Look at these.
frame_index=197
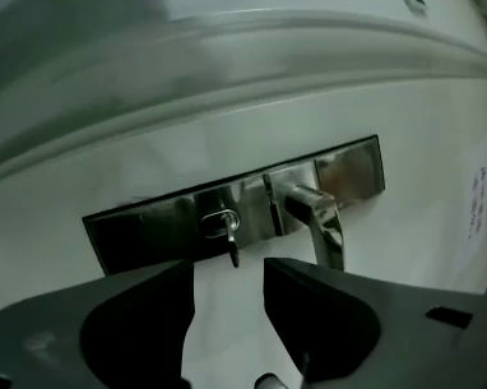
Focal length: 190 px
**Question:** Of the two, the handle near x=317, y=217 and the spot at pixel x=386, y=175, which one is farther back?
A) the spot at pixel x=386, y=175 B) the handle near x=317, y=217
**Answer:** A

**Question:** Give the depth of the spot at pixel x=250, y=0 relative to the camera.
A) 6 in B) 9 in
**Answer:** A

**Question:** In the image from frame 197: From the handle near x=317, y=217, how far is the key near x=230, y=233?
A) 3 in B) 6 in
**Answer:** A

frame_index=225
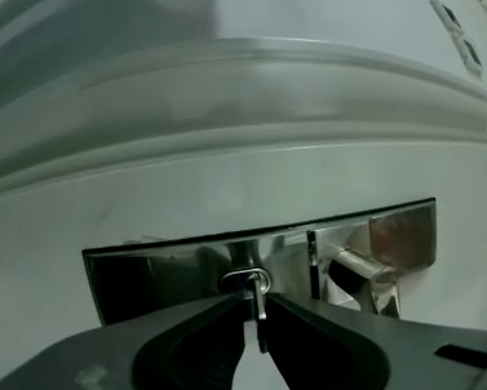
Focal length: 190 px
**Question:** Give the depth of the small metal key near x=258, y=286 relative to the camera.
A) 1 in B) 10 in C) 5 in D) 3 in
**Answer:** C

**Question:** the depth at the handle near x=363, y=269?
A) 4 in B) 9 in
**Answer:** A

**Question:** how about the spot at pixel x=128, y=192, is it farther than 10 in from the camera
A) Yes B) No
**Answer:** B

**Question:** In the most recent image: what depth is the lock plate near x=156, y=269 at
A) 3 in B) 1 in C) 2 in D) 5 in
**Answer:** D

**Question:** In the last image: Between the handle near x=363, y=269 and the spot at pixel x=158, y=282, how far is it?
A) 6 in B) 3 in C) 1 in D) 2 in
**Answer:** A

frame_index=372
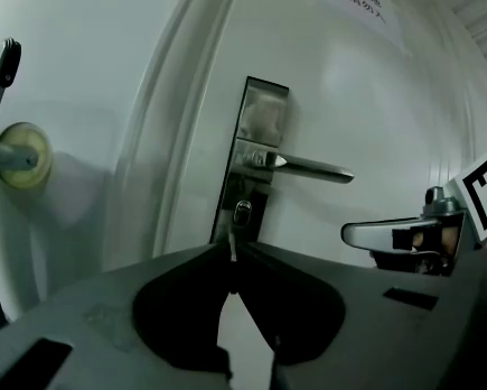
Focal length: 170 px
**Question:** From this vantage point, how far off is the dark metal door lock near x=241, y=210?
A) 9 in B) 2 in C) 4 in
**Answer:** A

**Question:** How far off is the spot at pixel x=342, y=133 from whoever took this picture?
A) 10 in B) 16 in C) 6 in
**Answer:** A

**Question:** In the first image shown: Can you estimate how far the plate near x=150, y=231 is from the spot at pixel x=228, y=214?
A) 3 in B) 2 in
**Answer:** A

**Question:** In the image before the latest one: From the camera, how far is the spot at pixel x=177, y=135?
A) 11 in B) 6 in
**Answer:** B

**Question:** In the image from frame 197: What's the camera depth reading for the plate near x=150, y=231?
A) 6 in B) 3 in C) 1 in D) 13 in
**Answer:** A

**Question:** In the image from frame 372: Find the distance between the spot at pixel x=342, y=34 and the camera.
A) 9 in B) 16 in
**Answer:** A

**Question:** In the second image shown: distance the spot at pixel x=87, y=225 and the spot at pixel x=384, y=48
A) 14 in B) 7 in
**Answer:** A

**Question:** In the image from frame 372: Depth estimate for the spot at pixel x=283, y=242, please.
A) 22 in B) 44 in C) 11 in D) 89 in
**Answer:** C

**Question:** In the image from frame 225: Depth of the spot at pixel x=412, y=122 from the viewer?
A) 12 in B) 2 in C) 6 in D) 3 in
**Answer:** C

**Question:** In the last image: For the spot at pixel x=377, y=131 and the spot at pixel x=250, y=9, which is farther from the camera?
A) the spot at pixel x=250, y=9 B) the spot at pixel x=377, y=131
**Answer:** B

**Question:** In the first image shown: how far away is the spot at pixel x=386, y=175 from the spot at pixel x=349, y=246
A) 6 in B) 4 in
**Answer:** B

